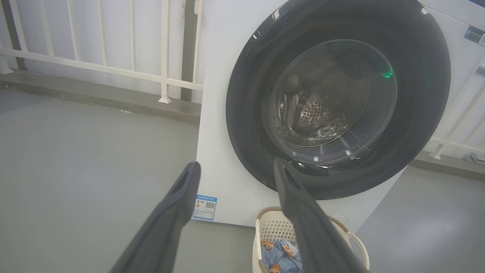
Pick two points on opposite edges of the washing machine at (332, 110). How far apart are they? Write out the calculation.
Physical span ≈ 50.9 cm
Edge pixels: (202, 103), (440, 117)
Span in the image = √((440 − 202)² + (117 − 103)²) = 238 px
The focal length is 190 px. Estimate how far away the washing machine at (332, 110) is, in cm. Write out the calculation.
Depth = focal length × physical span ÷ span in the image = 190 × 50.9 ÷ 238 = 40.6 cm
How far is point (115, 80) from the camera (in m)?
1.194
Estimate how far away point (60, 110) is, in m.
0.987
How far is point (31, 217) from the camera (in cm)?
49.4
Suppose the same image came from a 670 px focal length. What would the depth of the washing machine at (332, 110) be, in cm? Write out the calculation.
Depth = focal length × physical span ÷ span in the image = 670 × 50.9 ÷ 238 = 143.3 cm
